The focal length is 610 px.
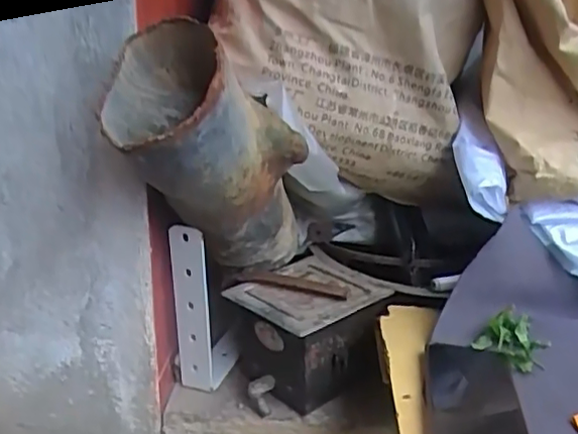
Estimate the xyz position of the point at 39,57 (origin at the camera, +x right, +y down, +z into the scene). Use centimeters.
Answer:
(-21.6, -13.9, 53.0)

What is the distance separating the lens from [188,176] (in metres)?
0.48

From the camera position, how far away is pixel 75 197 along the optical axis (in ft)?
1.84

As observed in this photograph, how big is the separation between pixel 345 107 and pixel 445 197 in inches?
7.37

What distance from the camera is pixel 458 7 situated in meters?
0.66

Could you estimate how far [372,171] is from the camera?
2.286 ft

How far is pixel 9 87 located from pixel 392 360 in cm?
42.8

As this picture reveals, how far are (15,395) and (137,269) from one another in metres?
0.21

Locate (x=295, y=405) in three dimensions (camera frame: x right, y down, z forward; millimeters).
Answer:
(7, 204, 663)

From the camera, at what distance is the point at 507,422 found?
80.8cm

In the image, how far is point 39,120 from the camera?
1.781ft

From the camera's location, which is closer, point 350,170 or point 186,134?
point 186,134

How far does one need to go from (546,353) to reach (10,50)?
1.866 feet

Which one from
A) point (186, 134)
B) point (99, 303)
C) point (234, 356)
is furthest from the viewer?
point (234, 356)

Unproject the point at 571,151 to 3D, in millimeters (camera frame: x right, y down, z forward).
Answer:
(302, -70, 653)

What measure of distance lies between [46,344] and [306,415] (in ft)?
0.91

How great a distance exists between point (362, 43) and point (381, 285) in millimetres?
264

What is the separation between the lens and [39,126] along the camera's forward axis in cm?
54.6

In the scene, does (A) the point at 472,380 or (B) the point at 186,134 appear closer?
(B) the point at 186,134

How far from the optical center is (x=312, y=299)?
657 millimetres

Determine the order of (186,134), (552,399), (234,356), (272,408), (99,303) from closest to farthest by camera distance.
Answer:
(186,134)
(552,399)
(99,303)
(272,408)
(234,356)

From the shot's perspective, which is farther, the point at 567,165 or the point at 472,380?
the point at 472,380

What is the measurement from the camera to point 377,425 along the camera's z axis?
652 mm
